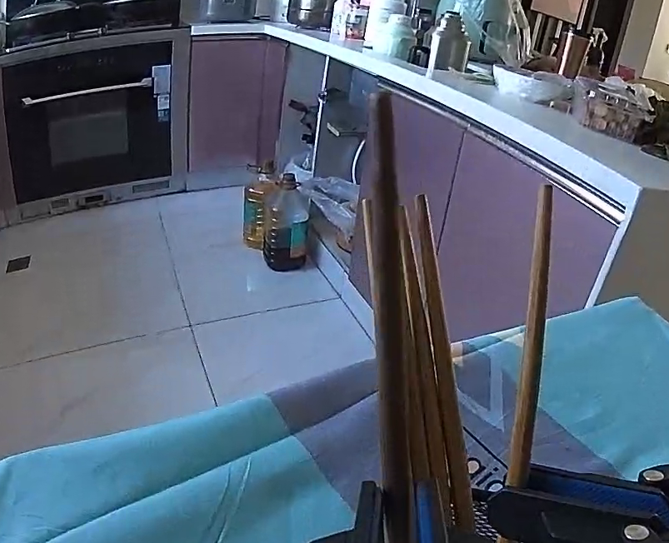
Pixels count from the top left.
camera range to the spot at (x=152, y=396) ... 1.27 m
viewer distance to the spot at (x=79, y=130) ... 1.98 m
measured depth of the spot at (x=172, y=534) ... 0.23 m
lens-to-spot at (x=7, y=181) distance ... 1.91 m
